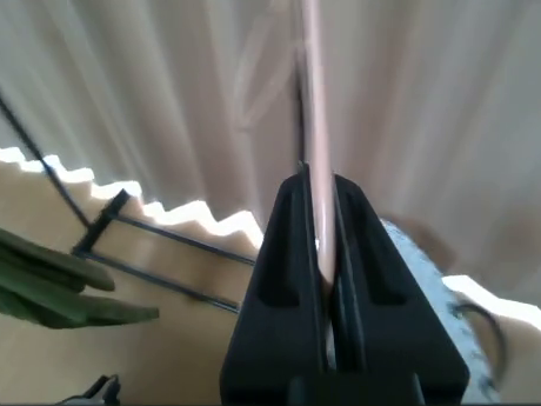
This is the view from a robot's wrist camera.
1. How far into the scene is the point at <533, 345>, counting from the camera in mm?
1058 mm
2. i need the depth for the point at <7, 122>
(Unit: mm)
1195 mm
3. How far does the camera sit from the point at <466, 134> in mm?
790 mm
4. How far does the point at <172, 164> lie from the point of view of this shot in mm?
1142 mm
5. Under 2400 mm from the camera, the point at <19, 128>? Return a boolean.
true
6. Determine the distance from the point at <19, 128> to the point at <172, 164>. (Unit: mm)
468 mm
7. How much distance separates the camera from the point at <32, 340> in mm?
1099 mm
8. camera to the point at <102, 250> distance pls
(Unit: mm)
1232 mm
